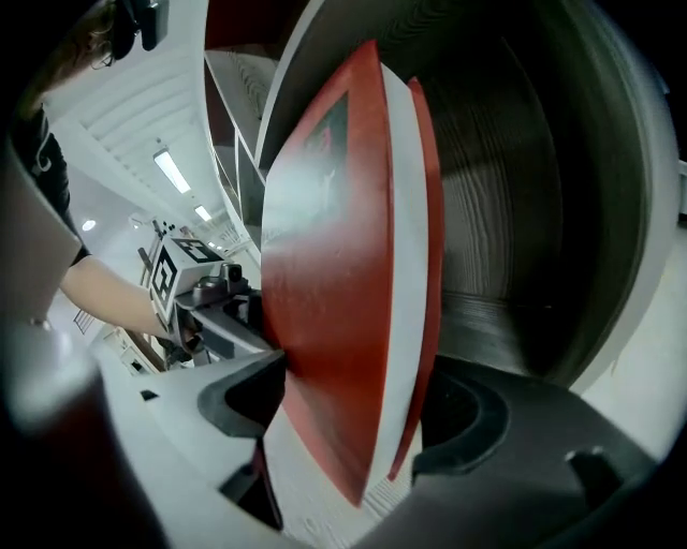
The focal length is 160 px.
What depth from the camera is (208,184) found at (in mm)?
2392

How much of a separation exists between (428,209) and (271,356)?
99 mm

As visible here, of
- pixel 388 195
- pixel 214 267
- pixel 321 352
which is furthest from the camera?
pixel 214 267

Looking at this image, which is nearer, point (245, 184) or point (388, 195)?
point (388, 195)

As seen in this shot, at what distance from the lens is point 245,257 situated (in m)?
1.269

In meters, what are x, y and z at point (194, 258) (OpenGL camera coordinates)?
(-0.164, 0.016, -0.138)

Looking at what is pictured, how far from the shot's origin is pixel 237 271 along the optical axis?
0.182 meters

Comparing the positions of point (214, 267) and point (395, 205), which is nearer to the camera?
point (395, 205)

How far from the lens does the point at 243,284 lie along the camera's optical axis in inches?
7.52

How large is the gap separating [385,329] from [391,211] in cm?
3.2

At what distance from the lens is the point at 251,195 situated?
0.397m

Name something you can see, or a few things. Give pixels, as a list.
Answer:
- book [332,269]

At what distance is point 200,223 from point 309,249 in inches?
204.81

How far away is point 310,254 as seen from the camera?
0.071m

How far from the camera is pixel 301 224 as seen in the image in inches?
3.05

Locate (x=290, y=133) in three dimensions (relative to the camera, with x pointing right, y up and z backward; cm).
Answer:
(-5.5, 13.8, -12.6)

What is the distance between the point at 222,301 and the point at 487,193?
300 millimetres

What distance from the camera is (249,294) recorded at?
188 mm
